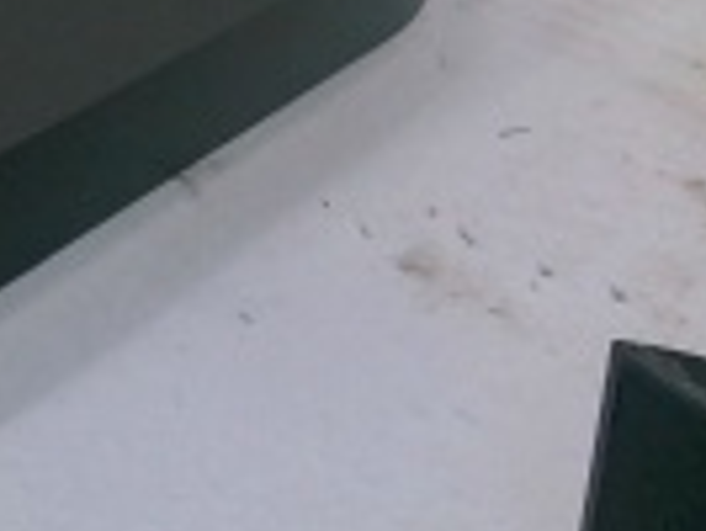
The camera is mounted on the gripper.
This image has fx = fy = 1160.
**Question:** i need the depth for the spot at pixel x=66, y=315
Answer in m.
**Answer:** Approximately 0.200 m

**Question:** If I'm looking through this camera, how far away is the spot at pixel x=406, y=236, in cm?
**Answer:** Approximately 24.2 cm

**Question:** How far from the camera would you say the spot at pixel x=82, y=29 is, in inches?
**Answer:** Approximately 10.8 in

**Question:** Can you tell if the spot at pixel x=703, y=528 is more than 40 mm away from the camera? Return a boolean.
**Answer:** True

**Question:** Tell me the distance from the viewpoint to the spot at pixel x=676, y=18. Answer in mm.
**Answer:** Approximately 350 mm

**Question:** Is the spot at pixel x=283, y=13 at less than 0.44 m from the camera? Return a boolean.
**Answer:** True

